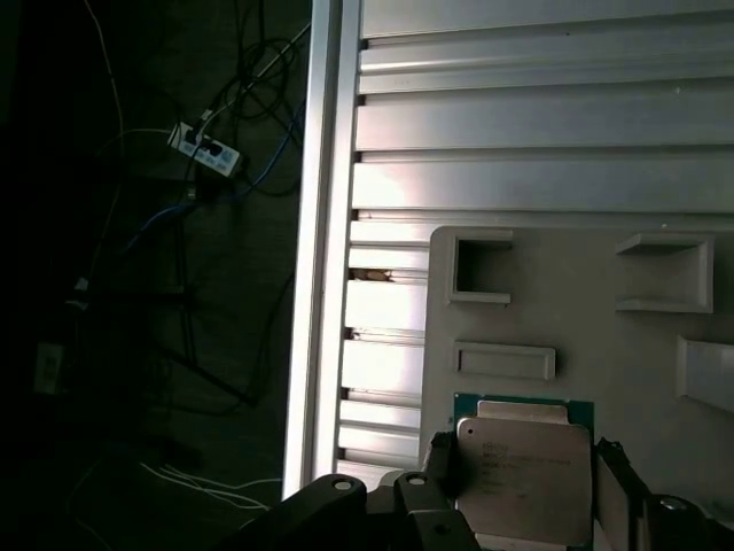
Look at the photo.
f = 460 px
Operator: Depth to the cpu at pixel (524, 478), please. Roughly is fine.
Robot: 14 centimeters
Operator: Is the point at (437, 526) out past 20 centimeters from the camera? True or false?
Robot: false
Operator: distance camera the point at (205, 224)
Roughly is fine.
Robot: 111 centimeters
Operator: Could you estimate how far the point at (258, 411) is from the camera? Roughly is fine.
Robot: 105 centimeters
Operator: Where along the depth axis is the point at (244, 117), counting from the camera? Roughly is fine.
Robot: 110 centimeters
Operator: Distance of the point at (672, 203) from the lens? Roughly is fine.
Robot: 25 centimeters
